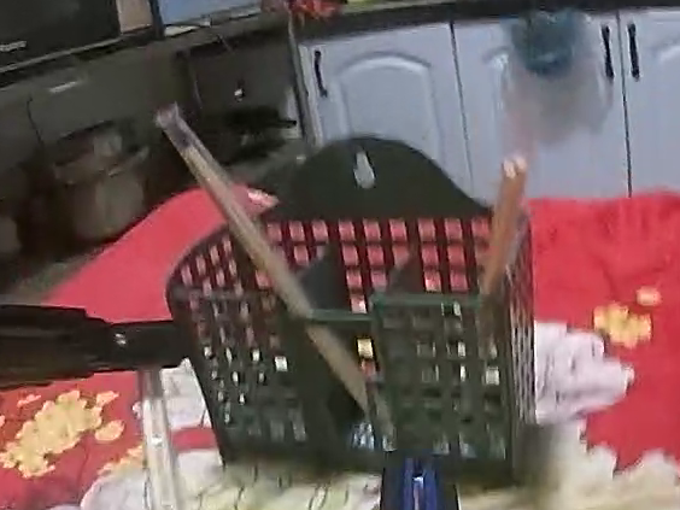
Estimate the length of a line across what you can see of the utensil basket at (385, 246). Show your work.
True size ≈ 17.3 cm
Edge pixels: (340, 467), (369, 138)
Apparent size = sqrt((369 - 340)^2 + (467 - 138)^2) = 330 px
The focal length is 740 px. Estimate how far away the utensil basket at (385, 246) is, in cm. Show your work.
Distance = focal length * true size / apparent size = 740 * 17.3 / 330 = 38.8 cm
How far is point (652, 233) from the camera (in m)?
0.599
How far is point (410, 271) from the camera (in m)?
0.377
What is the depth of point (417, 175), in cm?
37.5
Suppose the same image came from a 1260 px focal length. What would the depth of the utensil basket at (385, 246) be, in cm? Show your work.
Distance = focal length * true size / apparent size = 1260 * 17.3 / 330 = 66.1 cm
